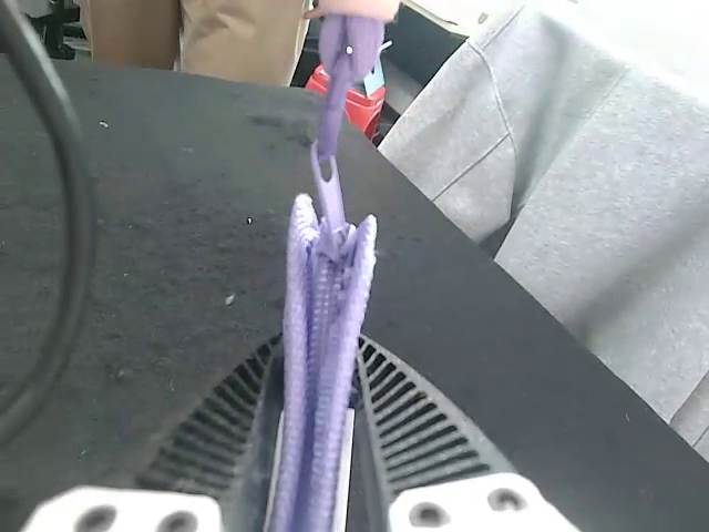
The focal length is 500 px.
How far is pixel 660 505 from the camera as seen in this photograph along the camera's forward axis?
0.363 meters

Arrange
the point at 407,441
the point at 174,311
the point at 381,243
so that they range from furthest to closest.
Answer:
the point at 381,243 > the point at 174,311 > the point at 407,441

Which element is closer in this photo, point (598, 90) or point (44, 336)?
point (44, 336)

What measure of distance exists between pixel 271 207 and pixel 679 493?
0.409m

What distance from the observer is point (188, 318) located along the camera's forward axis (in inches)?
13.54

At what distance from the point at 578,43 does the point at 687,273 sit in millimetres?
284

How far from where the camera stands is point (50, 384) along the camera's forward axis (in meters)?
0.278

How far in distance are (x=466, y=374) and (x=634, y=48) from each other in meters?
0.409

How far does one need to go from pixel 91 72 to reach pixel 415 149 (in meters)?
0.424

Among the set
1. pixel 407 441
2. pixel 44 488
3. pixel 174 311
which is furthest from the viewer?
pixel 174 311

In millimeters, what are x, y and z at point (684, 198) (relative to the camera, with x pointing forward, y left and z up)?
(534, -359, 64)

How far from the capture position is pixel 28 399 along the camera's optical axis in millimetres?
267

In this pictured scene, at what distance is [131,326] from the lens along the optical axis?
0.323 metres

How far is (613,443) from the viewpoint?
0.395m

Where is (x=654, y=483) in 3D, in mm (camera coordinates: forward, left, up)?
(377, -232, -170)

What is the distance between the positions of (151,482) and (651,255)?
24.04 inches

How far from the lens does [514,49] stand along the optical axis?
0.637 metres

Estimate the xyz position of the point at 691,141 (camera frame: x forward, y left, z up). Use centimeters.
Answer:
(52.1, -35.9, 12.3)

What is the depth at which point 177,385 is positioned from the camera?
0.996 feet

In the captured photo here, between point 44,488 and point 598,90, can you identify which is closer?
point 44,488

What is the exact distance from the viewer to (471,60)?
670 millimetres

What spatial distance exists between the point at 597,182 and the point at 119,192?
0.511 m

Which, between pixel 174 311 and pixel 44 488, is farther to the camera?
pixel 174 311
